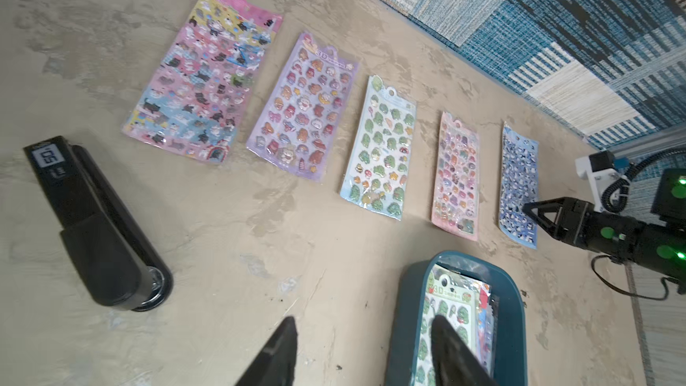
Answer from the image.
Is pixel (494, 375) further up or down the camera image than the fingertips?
down
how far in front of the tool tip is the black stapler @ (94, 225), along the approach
9.1cm
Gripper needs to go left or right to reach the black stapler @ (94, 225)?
left
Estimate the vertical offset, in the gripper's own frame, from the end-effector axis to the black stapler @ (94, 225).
down by 2.6cm
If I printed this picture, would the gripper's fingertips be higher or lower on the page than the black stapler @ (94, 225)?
lower
